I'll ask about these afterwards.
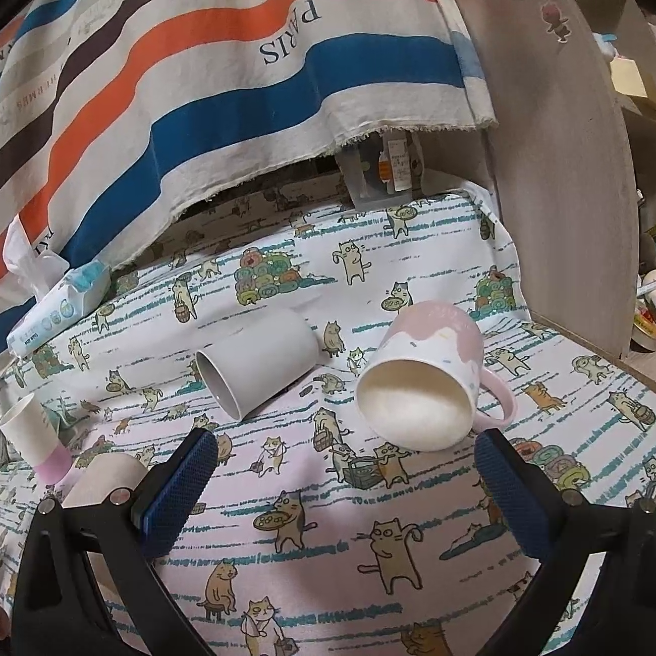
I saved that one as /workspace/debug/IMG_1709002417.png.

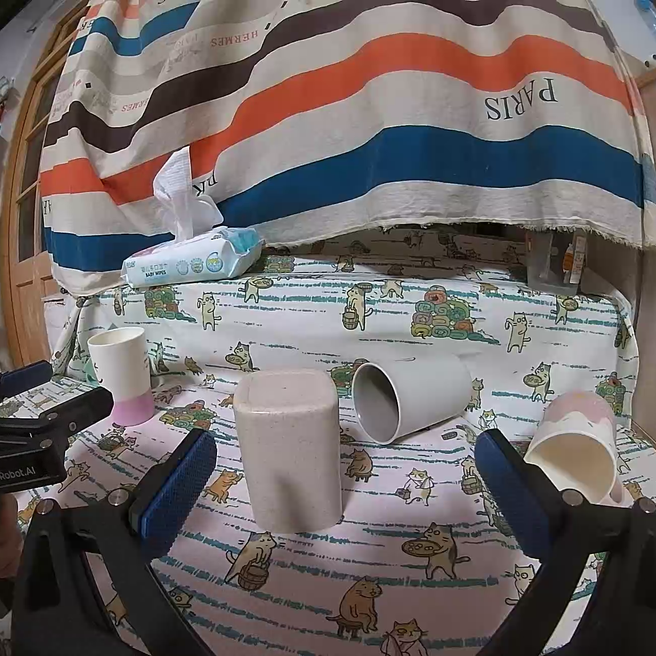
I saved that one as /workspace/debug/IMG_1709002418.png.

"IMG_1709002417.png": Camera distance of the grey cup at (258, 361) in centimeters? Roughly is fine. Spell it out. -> Twenty-eight centimetres.
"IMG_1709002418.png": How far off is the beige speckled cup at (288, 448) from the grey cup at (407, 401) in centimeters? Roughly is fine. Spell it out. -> Thirteen centimetres.
